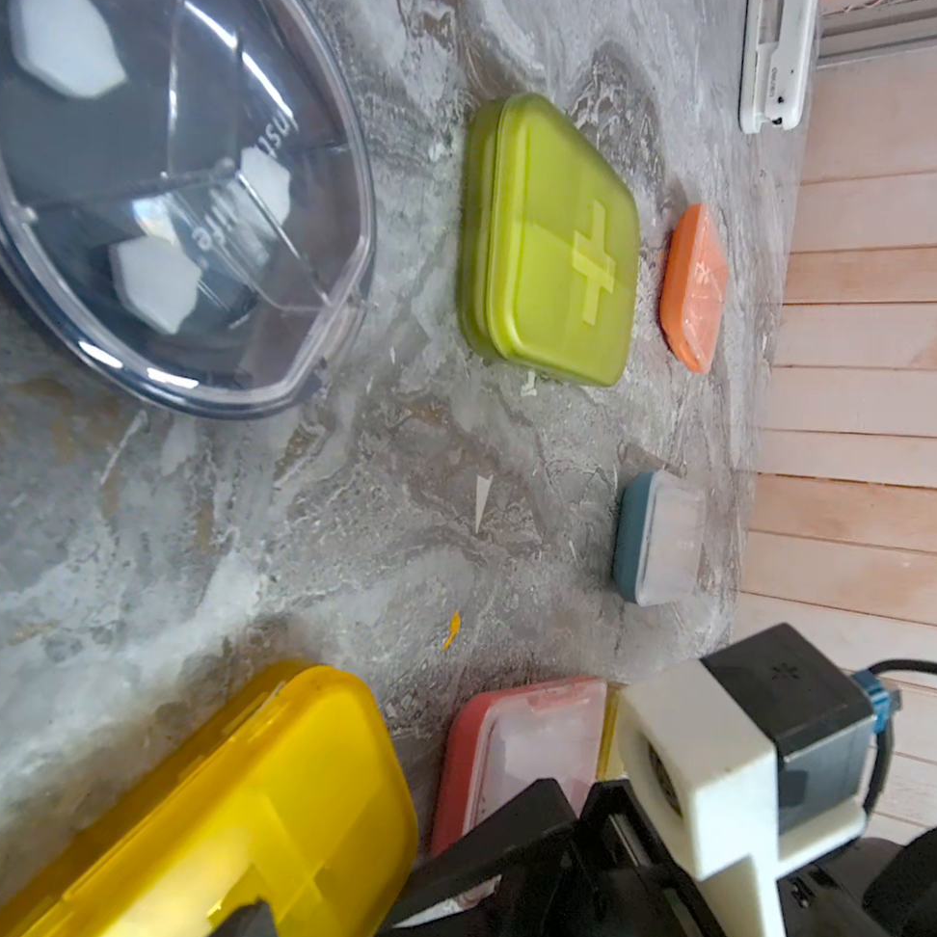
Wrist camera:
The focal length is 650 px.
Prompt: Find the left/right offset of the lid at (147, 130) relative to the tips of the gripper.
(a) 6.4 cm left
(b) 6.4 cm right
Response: a

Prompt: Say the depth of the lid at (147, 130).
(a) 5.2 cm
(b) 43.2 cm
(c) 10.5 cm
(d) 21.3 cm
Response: c

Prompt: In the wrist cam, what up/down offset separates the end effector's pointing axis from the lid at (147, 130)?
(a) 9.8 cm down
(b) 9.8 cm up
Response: b

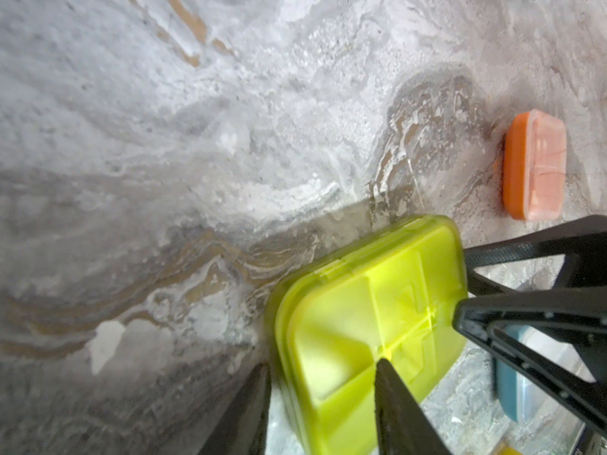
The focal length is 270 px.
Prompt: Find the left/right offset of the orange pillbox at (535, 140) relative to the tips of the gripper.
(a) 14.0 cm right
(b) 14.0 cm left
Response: a

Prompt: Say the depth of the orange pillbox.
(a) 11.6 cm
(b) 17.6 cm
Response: b

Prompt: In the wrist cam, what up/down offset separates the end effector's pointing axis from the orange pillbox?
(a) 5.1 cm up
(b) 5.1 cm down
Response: a

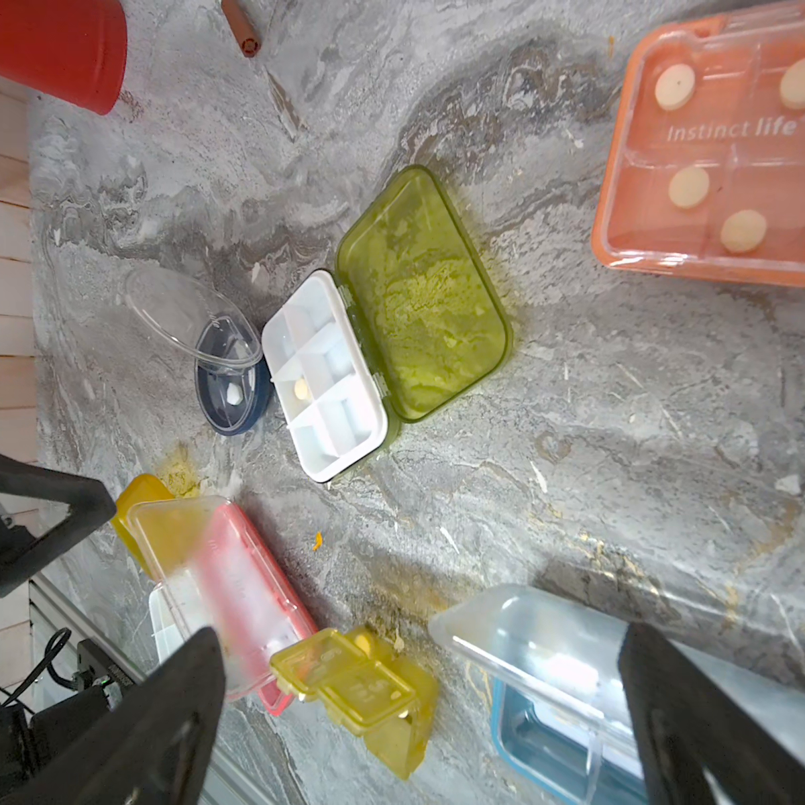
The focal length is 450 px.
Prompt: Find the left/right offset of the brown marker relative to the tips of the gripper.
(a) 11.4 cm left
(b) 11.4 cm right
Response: a

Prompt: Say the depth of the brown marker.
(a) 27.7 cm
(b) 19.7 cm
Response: a

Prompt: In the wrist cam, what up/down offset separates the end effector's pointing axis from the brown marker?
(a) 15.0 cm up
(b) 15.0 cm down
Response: a

